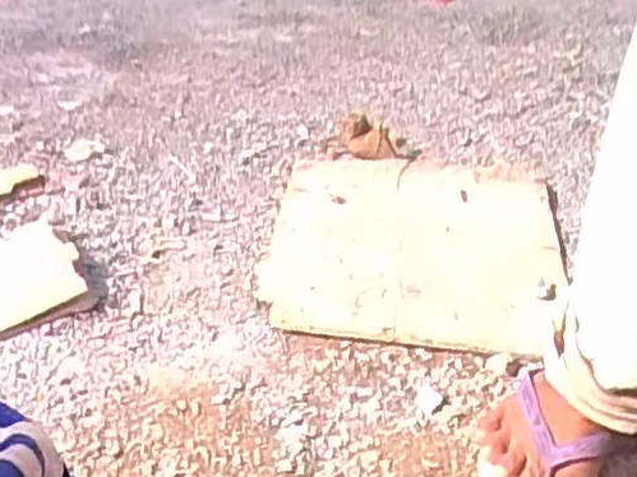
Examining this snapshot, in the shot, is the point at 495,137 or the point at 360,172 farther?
the point at 495,137

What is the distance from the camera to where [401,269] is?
95.6 cm

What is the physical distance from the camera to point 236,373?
796 millimetres

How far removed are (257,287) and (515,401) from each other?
0.33 metres

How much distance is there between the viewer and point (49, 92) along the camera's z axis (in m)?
1.22

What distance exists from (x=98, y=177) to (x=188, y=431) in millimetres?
480

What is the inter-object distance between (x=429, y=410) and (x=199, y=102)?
84.6 centimetres

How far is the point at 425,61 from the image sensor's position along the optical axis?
174.8 cm

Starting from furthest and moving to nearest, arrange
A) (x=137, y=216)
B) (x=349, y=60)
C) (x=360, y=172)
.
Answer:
(x=349, y=60) → (x=360, y=172) → (x=137, y=216)

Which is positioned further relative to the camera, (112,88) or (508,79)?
(508,79)

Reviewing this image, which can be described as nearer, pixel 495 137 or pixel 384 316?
pixel 384 316

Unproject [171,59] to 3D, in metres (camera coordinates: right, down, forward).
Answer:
(-0.288, -0.352, 1.504)

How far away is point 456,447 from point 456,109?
2.833 feet

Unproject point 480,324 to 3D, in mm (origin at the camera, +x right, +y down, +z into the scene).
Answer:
(181, 96, 877)

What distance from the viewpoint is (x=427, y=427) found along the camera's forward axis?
753 millimetres

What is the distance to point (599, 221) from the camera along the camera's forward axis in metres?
0.64

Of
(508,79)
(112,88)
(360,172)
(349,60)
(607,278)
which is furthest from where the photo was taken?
(349,60)

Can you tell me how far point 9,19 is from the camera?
1.25 meters

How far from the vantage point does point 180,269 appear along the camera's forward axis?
3.167ft

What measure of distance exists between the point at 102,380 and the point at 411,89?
102.8 cm

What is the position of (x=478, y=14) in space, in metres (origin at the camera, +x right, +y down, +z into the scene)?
(0.423, -0.596, 2.083)

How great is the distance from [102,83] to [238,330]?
0.64m

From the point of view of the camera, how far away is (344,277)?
92.3cm
